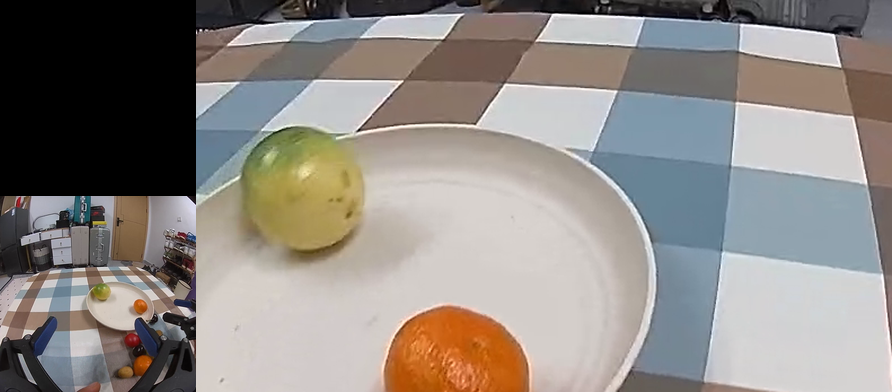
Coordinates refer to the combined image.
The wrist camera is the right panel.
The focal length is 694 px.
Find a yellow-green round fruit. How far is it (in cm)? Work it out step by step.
Pixel: (301, 189)
Edge pixels: (294, 126), (310, 253)
Size in the image = sqrt((310 - 294)^2 + (253 - 126)^2) = 128 px
True size ≈ 5.1 cm
Distance = focal length * true size / size in the image = 694 * 5.1 / 128 = 27.7 cm
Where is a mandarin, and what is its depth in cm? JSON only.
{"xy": [457, 381], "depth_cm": 18.4}
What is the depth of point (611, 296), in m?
0.237
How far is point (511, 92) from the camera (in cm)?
38.2
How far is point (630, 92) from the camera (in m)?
0.368
